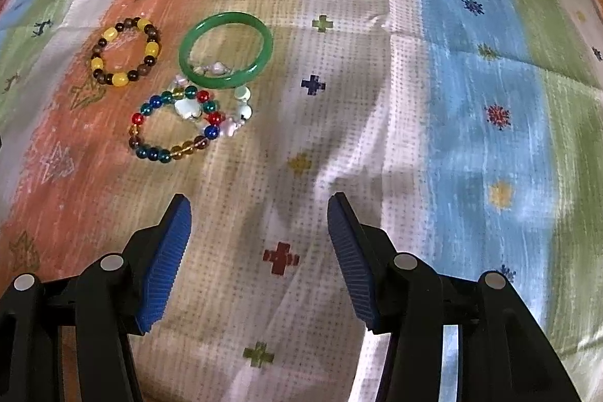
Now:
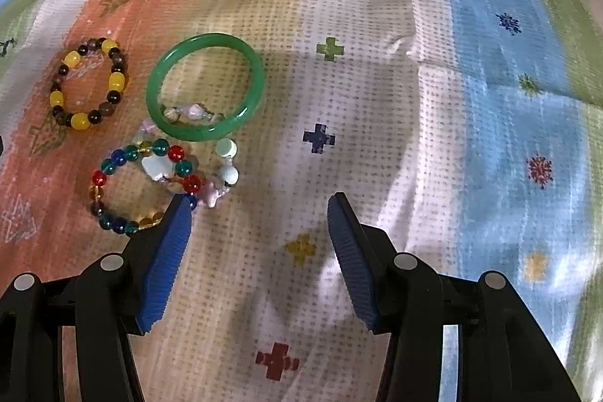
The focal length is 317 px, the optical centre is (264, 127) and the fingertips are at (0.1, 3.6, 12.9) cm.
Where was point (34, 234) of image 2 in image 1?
[71, 172]
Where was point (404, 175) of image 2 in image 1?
[379, 110]
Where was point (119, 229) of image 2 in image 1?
[153, 156]
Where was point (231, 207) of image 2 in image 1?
[245, 136]
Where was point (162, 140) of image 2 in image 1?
[193, 87]
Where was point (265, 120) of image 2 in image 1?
[272, 73]
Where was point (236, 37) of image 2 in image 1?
[250, 14]
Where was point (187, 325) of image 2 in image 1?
[206, 231]
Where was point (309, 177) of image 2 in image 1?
[305, 111]
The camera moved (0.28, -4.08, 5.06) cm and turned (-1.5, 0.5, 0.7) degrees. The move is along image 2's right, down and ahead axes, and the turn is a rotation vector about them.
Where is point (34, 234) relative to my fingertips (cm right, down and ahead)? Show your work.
Match in image 1: (71, 172)
Lens distortion: too large to triangulate
Depth ≈ 16.1 cm
Right of the camera ≈ -15.4 cm
Down from the camera ≈ 7.2 cm
From the fingertips = (right, down, depth) - fingertips = (-15.4, 7.2, 16.1) - (0.1, 3.6, 12.9) = (-15.5, 3.6, 3.2) cm
Between the fingers? no
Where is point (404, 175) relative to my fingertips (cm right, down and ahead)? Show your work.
Match in image 1: (379, 110)
Lens distortion: small
Without the rotation = (379, 110) rotated by (1.5, -0.5, -0.7) degrees = (376, 100)
Parallax in y = 100 - 175 = -75 px
Pixels from centre = 100 - 127 = -27 px
Depth = (focal length · move down - pixels from centre · move ahead) / parallax = (317 · (-4.08) - (-27) · 5.06) / (-75) = (-1293.36 - (-136.62)) / (-75) = -1156.74 / (-75) = 15.4 cm
Right of the camera ≈ 7.4 cm
Down from the camera ≈ 2.5 cm
From the fingertips = (right, down, depth) - fingertips = (7.4, 2.5, 15.4) - (0.1, 3.6, 12.9) = (7.3, -1.1, 2.5) cm
Between the fingers? no
